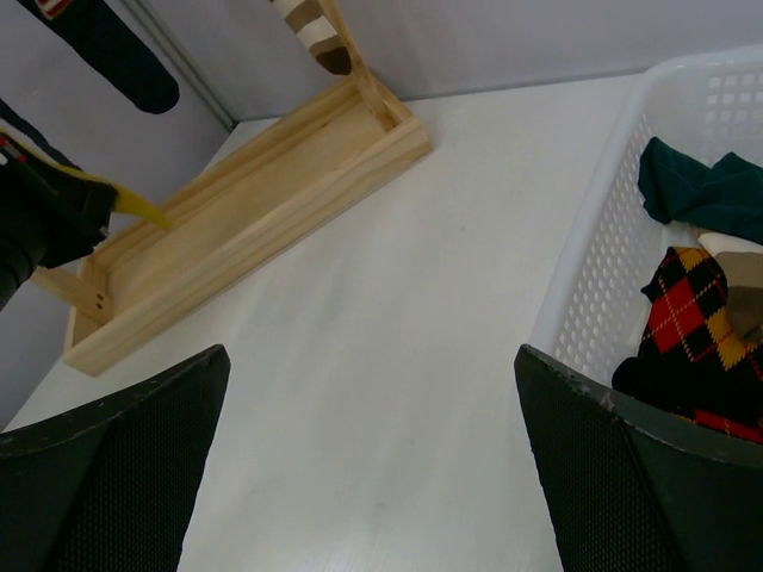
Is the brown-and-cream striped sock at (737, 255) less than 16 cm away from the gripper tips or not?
no
